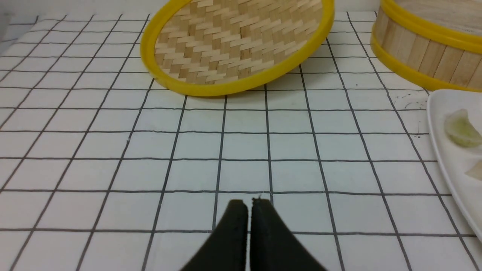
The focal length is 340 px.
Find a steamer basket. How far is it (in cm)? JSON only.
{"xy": [221, 45], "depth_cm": 43.3}
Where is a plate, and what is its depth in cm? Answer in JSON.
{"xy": [457, 159], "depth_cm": 31.5}
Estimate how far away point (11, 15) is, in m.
0.53
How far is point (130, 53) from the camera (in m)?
0.46
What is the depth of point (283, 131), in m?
0.35
